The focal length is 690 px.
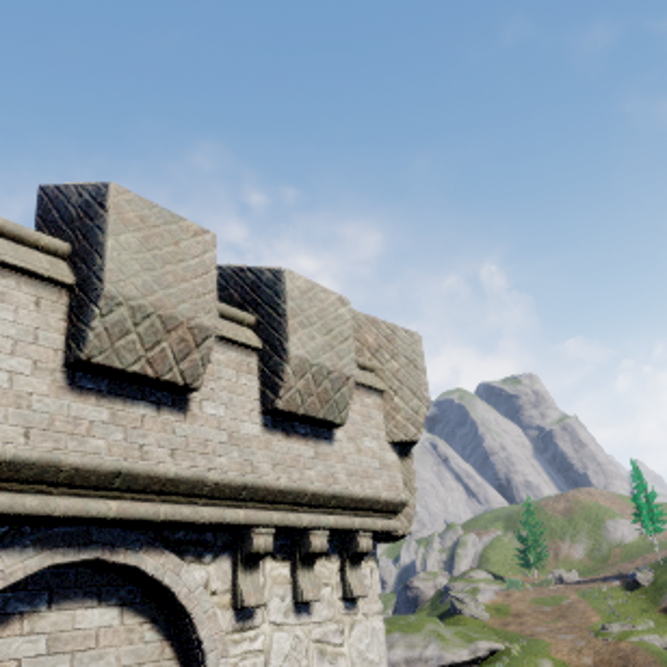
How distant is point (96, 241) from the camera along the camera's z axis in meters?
6.91

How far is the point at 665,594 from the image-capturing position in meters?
59.3

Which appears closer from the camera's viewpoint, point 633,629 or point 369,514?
point 369,514

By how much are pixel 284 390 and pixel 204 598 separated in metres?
2.40

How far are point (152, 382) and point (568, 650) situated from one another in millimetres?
51010

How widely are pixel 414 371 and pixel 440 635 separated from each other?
48.0 meters

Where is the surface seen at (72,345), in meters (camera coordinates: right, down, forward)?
(-2.29, 0.12, 6.68)

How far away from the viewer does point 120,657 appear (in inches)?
281

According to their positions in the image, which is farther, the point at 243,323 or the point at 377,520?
the point at 377,520

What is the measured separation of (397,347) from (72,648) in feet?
20.1

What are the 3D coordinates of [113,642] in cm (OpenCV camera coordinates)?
(-207, 301, 714)

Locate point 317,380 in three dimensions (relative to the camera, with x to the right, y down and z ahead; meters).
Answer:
(-0.14, 0.60, 8.87)

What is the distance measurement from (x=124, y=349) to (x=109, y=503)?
1.41 metres

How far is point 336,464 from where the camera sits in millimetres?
9402

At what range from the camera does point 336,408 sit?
9193 millimetres

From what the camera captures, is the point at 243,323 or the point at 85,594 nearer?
the point at 85,594

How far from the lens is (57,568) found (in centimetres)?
699

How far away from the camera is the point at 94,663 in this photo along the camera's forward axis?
22.8 feet

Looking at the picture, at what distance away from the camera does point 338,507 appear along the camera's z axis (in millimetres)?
9282

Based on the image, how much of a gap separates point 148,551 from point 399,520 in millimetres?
4218

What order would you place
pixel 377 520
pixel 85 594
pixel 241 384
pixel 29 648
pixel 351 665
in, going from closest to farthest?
pixel 29 648 → pixel 85 594 → pixel 241 384 → pixel 351 665 → pixel 377 520

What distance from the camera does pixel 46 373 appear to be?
257 inches

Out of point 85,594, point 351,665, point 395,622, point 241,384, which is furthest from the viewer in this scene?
point 395,622
